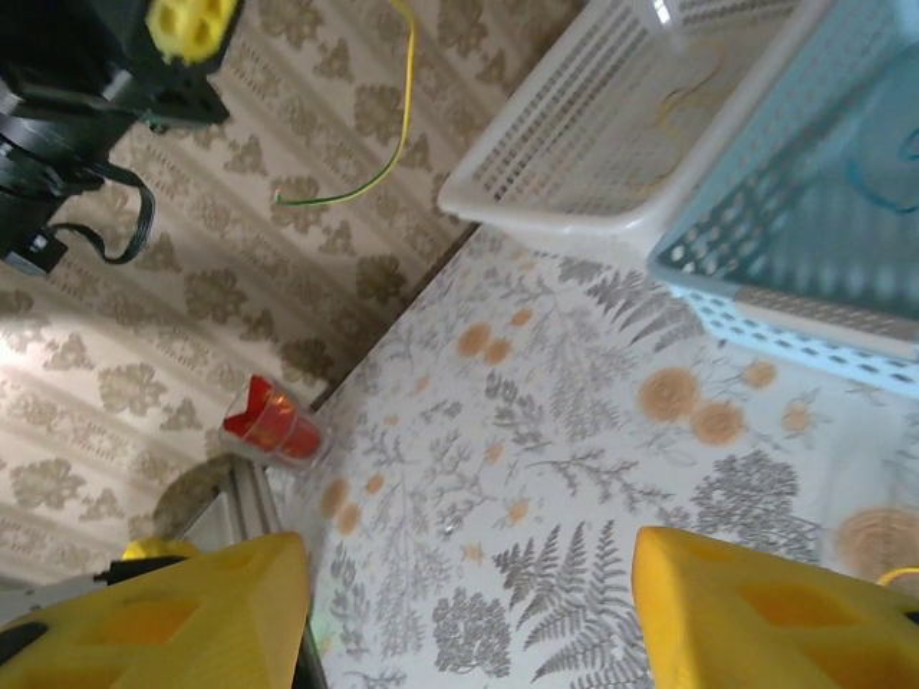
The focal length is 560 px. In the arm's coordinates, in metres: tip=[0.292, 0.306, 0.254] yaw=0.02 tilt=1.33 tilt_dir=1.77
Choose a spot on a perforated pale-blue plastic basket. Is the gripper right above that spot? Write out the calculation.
Perforated pale-blue plastic basket: at (796, 269)
Spot straight below the gripper: below the picture
Gap right in the picture ≈ 0.103 m
Gap up in the picture ≈ 0.251 m
Picture right, in the arm's axes = (cos(yaw), sin(yaw)) = (cos(0.02), sin(0.02)) = (1.000, 0.020)
Picture up, in the arm's axes = (-sin(yaw), cos(yaw)) = (-0.020, 1.000)
Move = gap right · picture right + gap up · picture up = 0.103 · (1.000, 0.020) + 0.251 · (-0.020, 1.000) = (0.098, 0.253) m
Target = tip + move = (0.292, 0.306) + (0.098, 0.253) = (0.390, 0.559) m
Distance to move = √(0.098² + 0.253²) = 0.271 m
Lined up (within 0.02 m)? 0.271 ≥ 0.02, so no
